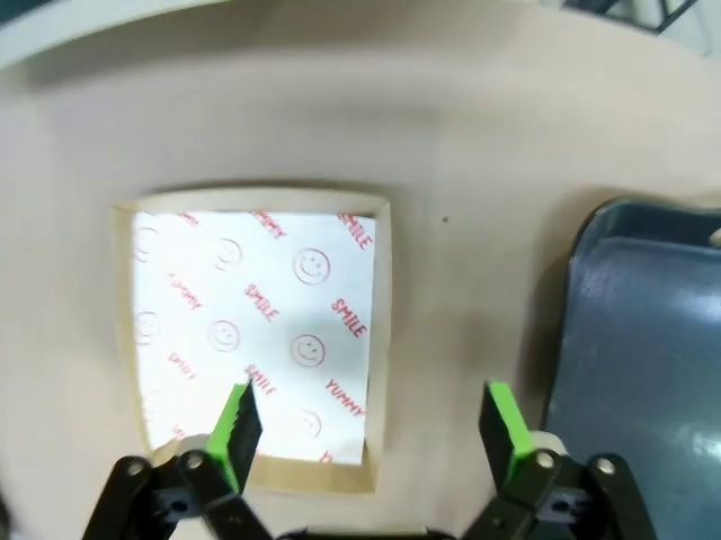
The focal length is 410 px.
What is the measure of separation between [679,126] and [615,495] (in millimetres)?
199

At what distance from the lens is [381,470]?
0.701ft

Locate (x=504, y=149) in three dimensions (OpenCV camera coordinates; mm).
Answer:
(67, -61, 176)

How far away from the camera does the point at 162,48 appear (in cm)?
17.8

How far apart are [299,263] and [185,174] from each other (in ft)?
0.25

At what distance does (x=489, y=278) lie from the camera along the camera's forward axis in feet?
0.62

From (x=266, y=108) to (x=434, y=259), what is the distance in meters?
0.11

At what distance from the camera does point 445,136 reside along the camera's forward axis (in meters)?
0.18

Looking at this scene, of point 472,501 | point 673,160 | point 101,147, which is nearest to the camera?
point 673,160

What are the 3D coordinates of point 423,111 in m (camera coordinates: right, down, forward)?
(0.028, -0.078, 0.176)

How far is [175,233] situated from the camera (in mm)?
195

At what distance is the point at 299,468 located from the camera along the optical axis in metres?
0.21

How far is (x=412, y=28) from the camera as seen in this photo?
0.17 m

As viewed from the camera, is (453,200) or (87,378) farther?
(87,378)

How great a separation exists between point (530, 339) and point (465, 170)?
3.51 inches

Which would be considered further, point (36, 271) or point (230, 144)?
point (36, 271)

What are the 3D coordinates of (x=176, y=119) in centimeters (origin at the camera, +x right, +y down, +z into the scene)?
(-9.6, -8.3, 18.5)

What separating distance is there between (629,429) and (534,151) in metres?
0.17

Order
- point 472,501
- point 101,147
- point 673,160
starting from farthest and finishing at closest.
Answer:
1. point 472,501
2. point 101,147
3. point 673,160

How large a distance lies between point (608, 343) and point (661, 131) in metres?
0.12

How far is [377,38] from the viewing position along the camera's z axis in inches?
6.74

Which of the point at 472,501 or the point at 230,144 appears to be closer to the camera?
the point at 230,144

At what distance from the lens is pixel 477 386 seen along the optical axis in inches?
7.85
